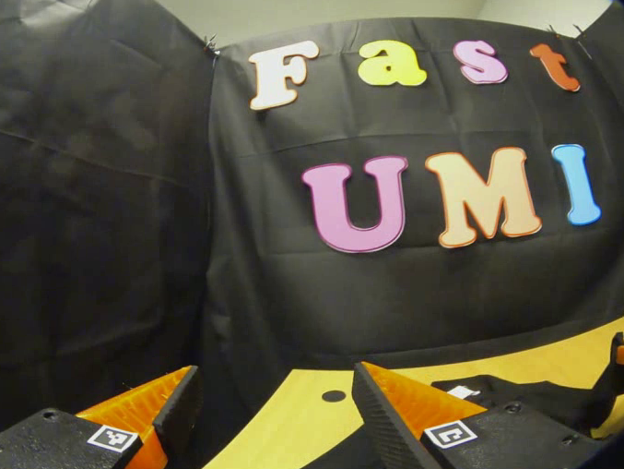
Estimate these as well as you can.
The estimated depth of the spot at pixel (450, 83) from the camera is 767 mm.
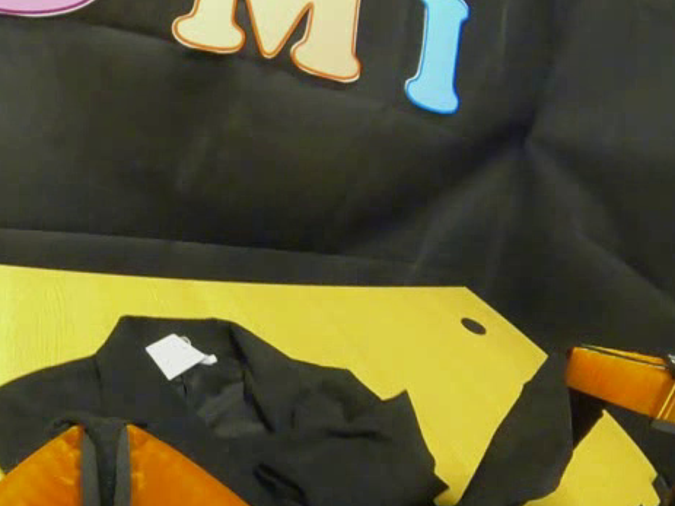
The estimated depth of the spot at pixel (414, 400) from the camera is 527 mm.
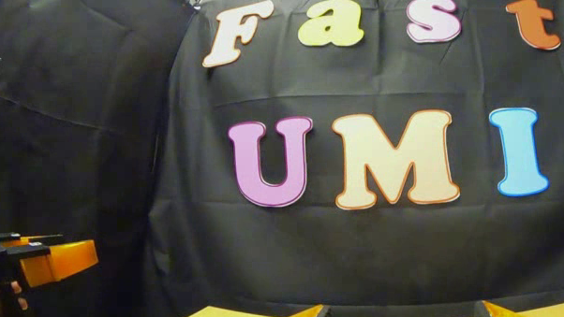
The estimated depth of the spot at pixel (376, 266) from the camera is 807 mm.
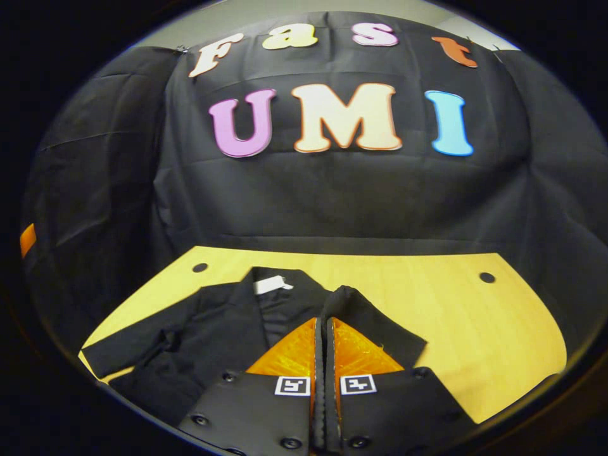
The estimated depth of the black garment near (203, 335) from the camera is 310 mm.
